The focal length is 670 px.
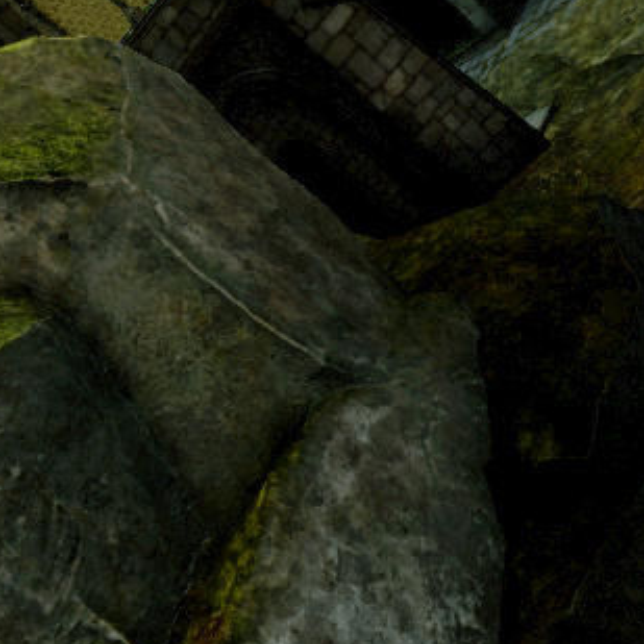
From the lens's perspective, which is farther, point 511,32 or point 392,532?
point 511,32

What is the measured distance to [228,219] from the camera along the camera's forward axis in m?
3.57

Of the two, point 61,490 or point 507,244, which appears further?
point 507,244

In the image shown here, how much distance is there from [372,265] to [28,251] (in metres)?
2.23

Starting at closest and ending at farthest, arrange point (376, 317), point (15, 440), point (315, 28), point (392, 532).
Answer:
point (15, 440) → point (392, 532) → point (376, 317) → point (315, 28)

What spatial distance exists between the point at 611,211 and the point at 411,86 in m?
7.25

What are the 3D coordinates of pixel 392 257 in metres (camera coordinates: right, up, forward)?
(0.60, 0.54, 5.49)

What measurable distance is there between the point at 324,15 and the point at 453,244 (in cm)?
696

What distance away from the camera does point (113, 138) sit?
3.42m

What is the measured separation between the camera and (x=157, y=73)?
13.0ft

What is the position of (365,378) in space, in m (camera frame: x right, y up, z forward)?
(0.24, -0.29, 3.52)

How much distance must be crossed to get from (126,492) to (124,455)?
170 mm

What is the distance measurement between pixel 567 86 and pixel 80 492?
1240 cm

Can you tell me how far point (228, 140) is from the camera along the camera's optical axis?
412cm

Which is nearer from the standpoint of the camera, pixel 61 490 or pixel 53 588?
pixel 53 588

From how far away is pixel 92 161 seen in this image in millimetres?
3266

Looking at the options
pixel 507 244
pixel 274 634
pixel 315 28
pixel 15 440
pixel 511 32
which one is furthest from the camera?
pixel 511 32

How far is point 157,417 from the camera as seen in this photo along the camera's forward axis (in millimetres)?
3244

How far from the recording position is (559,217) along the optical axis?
4377 mm

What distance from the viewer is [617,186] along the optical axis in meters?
9.11

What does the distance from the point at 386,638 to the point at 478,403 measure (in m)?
1.50

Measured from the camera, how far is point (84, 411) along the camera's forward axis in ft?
9.83

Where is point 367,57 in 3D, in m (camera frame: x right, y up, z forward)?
(0.76, 4.28, 10.61)
